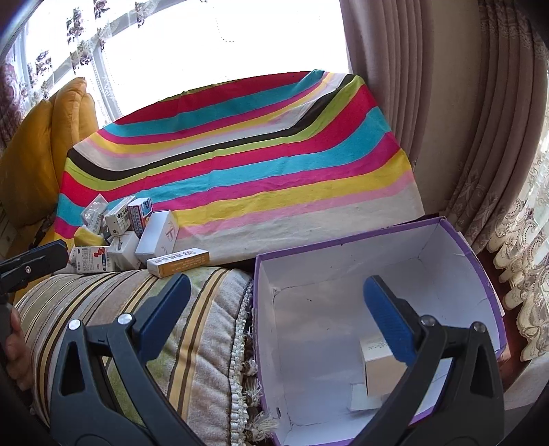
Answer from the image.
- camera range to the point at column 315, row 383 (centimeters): 22
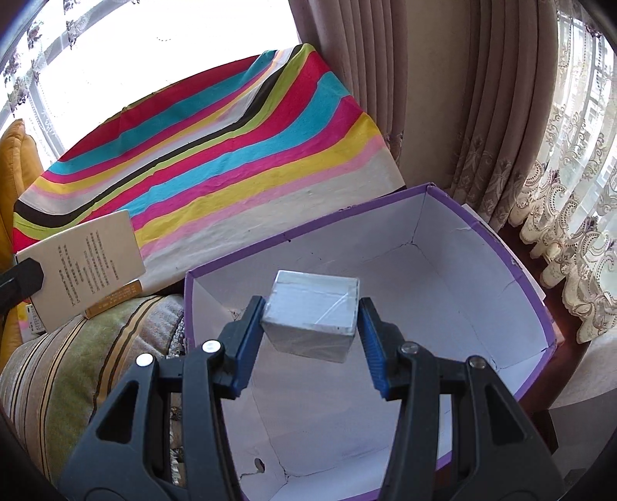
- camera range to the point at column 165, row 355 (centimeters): 15
